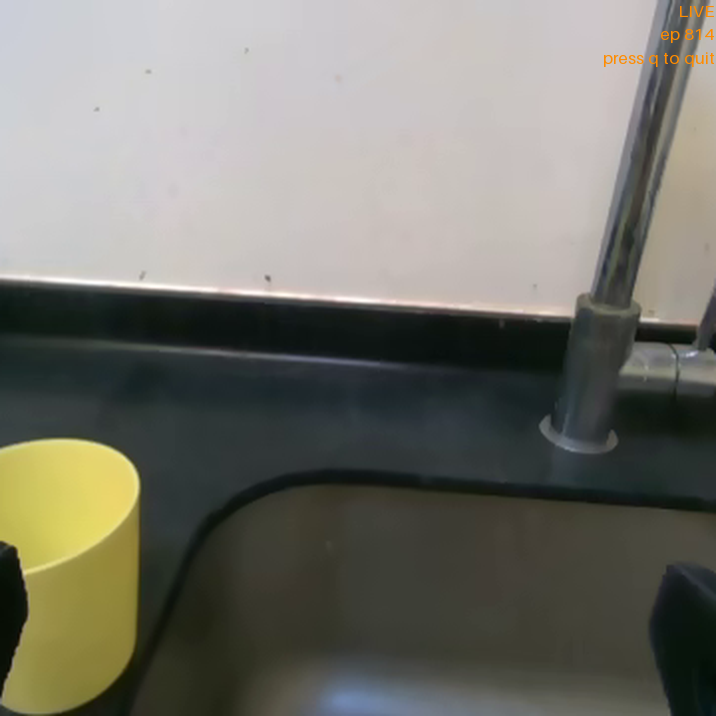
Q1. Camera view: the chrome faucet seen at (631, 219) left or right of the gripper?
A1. Right

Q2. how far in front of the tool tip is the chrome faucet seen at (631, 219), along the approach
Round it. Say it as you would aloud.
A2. Twenty-eight centimetres

